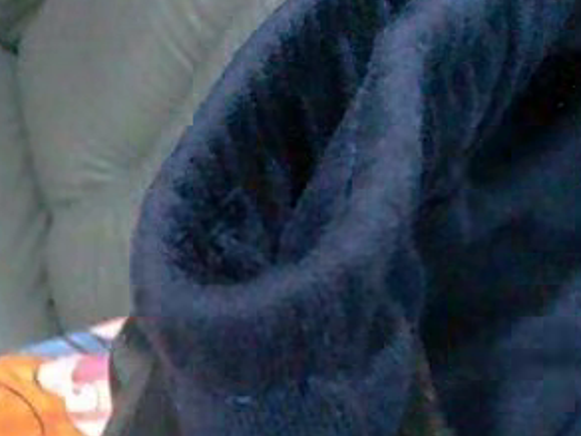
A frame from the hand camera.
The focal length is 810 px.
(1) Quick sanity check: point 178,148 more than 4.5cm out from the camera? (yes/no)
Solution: Yes.
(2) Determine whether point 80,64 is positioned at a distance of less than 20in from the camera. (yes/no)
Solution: No.
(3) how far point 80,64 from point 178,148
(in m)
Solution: Approximately 0.816m.
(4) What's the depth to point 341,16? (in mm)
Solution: Approximately 78mm.
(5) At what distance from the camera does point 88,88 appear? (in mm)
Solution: Approximately 826mm.
